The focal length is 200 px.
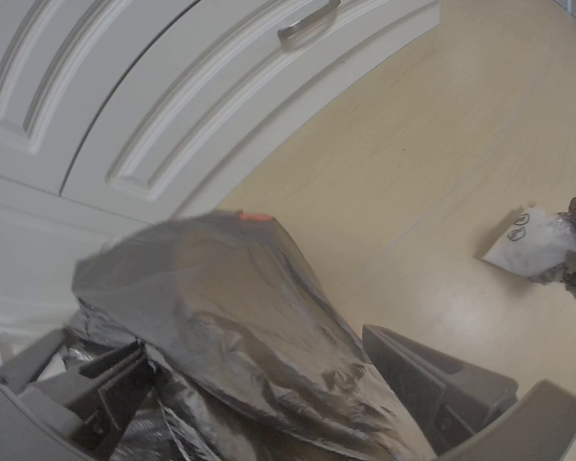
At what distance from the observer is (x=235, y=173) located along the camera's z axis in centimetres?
34.2

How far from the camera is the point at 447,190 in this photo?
0.23 m

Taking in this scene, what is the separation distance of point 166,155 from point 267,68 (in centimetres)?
18.2

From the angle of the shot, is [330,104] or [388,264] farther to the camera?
[330,104]

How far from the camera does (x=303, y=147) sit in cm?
33.6

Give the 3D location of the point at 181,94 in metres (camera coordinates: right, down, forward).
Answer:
(-0.123, -0.162, 0.185)

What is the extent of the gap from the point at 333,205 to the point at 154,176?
270 mm

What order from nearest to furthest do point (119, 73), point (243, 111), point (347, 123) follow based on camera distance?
point (119, 73), point (243, 111), point (347, 123)

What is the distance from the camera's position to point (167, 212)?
1.010 feet

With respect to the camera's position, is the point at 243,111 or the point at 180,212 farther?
the point at 180,212

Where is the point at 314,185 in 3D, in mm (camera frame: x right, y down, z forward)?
(43, -71, 313)

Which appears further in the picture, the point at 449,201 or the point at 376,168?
the point at 376,168

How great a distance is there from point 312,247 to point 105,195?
1.034 ft

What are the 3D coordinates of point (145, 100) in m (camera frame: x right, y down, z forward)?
(-0.157, -0.148, 0.163)

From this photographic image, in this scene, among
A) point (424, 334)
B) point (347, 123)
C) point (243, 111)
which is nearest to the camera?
point (424, 334)

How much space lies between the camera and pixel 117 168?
7.75 inches

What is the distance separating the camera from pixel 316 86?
28.8 centimetres

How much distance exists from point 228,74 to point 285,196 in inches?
7.85

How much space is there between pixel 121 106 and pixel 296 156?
10.74 inches

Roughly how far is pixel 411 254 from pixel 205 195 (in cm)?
34.1

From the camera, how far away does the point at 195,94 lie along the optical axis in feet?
0.64

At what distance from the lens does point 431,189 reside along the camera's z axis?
0.24m

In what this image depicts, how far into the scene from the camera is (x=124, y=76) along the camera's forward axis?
0.13 m
